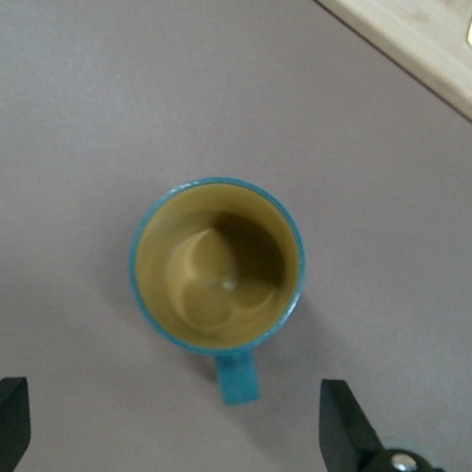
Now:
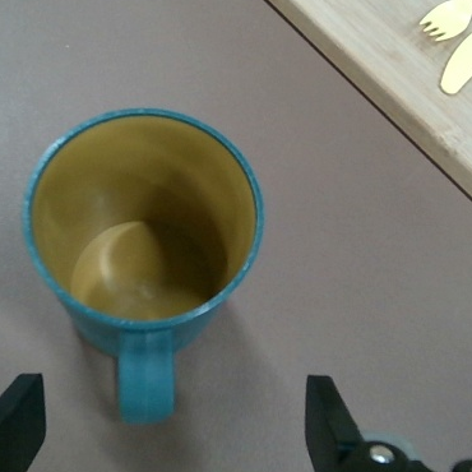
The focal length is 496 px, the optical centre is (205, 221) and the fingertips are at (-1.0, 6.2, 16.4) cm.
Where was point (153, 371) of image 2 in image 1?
[241, 375]
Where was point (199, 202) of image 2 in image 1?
[253, 218]
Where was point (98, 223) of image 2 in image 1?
[178, 240]
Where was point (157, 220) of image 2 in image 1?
[224, 225]
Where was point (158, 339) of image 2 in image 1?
[242, 354]
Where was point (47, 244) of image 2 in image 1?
[145, 280]
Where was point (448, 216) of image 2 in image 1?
out of view
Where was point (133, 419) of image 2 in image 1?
[231, 404]
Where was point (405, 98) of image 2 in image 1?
[432, 62]
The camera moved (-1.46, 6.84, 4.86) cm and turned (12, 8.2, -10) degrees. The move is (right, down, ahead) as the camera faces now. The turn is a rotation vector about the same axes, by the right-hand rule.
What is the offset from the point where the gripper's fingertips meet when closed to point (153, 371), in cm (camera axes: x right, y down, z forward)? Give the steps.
Match in image 1: (241, 375)
Lens distortion: small
Corrected for the turn = (241, 375) rotated by (-12, -8.2, 10) degrees = (130, 497)
Disparity in y = 497 - 371 = 126 px
Pixels from centre = 497 - 221 = 276 px
Depth = (focal length × move down - pixels from centre × move ahead) / disparity = (496 × 6.84 - 276 × 4.86) / 126 = (3392.64 - 1341.36) / 126 = 2051.28 / 126 = 16.3 cm
Right of the camera = (x - centre x) × depth / focal length = (153 - 205) × 16.3 / 496 = -1.7 cm
Down from the camera = (y - centre y) × depth / focal length = (371 - 221) × 16.3 / 496 = 4.9 cm
Offset = (right, down, depth) - fingertips = (-1.7, 4.9, 16.3) - (-1.0, 6.2, 16.4) = (-0.7, -1.3, -0.1) cm
Between the fingers? maybe
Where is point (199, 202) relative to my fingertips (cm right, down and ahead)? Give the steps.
Match in image 1: (253, 218)
Lens distortion: small
Corrected for the turn = (253, 218) rotated by (-12, -8.2, 10) degrees = (173, 325)
Disparity in y = 325 - 202 = 123 px
Pixels from centre = 325 - 221 = 104 px
Depth = (focal length × move down - pixels from centre × move ahead) / disparity = (496 × 6.84 - 104 × 4.86) / 123 = (3392.64 - 505.44) / 123 = 2887.2 / 123 = 23.5 cm
Right of the camera = (x - centre x) × depth / focal length = (199 - 205) × 23.5 / 496 = -0.3 cm
Down from the camera = (y - centre y) × depth / focal length = (202 - 221) × 23.5 / 496 = -0.9 cm
Offset = (right, down, depth) - fingertips = (-0.3, -0.9, 23.5) - (-1.0, 6.2, 16.4) = (0.7, -7.1, 7.1) cm
Between the fingers? no
